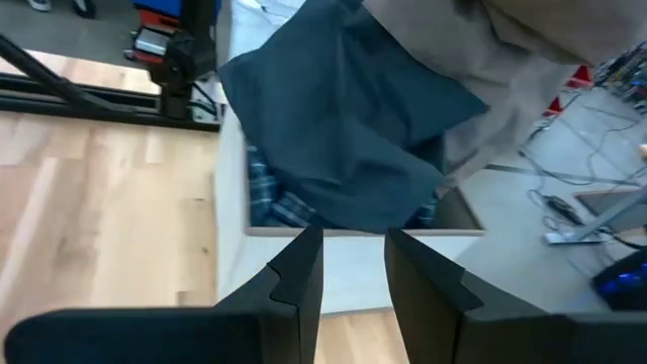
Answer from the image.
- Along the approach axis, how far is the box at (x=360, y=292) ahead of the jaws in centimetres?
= 25.3
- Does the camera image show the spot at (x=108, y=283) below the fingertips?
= yes
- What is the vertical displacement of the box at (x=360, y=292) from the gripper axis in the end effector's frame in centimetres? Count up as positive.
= -22.7
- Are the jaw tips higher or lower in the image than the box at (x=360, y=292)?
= higher
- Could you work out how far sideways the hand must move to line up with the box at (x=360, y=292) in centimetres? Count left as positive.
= -3.5
